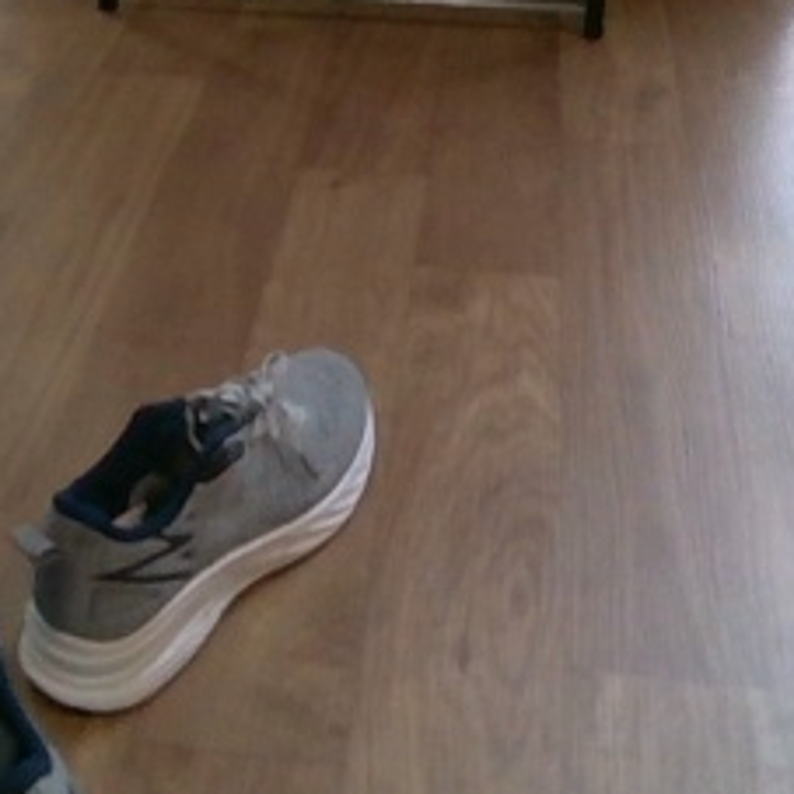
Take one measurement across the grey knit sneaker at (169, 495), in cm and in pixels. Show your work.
Actual size ≈ 10.0 cm
Endpoints: (120, 440), (246, 581)
Size in pixels = √((246 - 120)² + (581 - 440)²) = 189 px
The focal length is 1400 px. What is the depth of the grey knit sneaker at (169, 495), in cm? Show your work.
Depth = focal length × actual size / size in pixels = 1400 × 10.0 / 189 = 74.1 cm
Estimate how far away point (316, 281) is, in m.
1.015
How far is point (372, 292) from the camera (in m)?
1.005
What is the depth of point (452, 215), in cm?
110.0
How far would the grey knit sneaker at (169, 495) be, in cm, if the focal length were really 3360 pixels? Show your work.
Depth = focal length × actual size / size in pixels = 3360 × 10.0 / 189 = 177.8 cm
